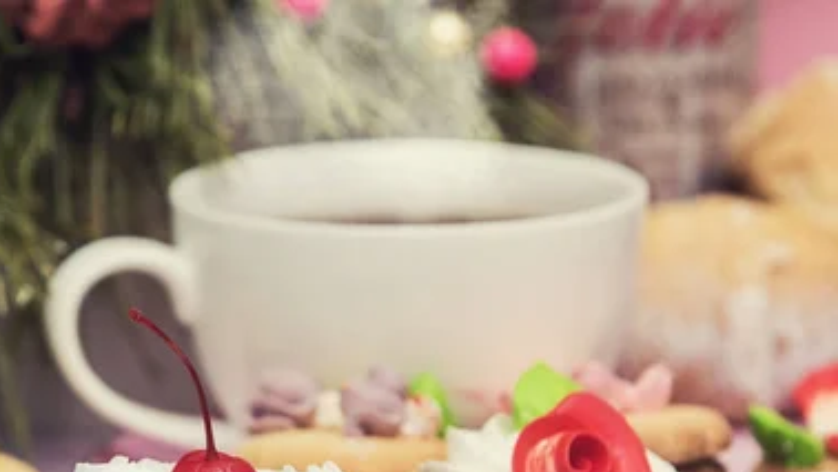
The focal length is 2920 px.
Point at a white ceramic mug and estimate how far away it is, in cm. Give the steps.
Location: (373, 273)
Opposite edges: (45, 313), (635, 238)
Apparent size = sqrt((635 - 45)^2 + (313 - 238)^2) = 595 px
True size ≈ 12.3 cm
Depth = focal length * true size / apparent size = 2920 * 12.3 / 595 = 60.4 cm
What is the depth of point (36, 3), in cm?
63.4
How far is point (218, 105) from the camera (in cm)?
65.7
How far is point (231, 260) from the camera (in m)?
0.61
